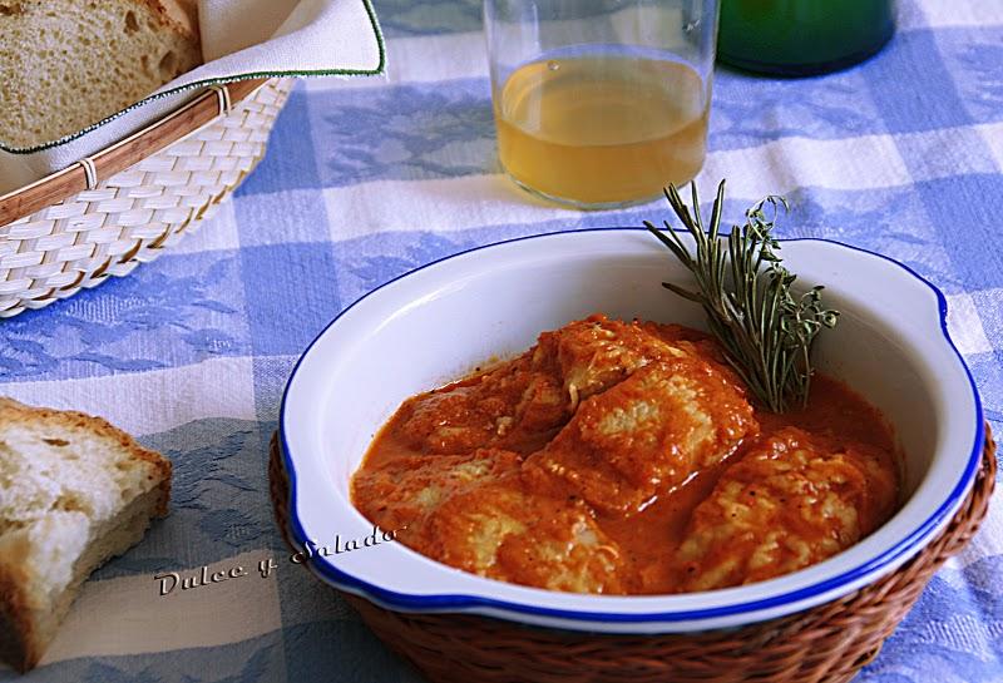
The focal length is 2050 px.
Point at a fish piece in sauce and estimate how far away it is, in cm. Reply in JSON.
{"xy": [646, 436], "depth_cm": 53.0}
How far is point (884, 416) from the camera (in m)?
0.56
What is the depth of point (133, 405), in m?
0.66
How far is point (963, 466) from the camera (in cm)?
50.0
